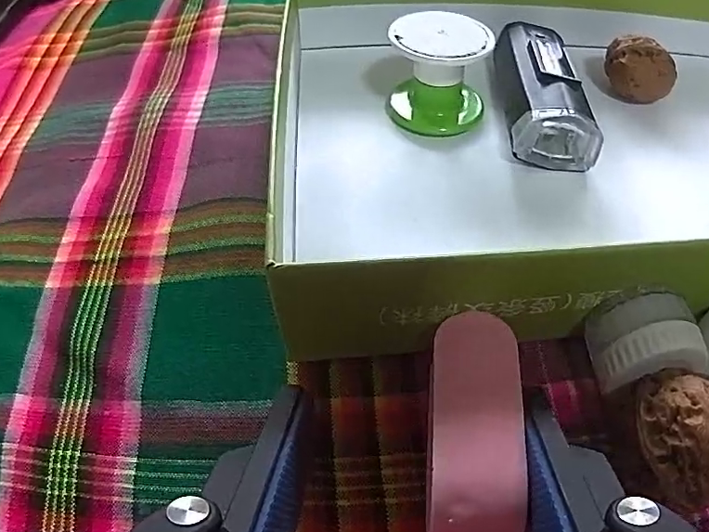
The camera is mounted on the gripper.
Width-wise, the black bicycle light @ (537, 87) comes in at 28 millimetres.
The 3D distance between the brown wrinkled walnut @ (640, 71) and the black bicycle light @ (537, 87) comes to 53 millimetres.
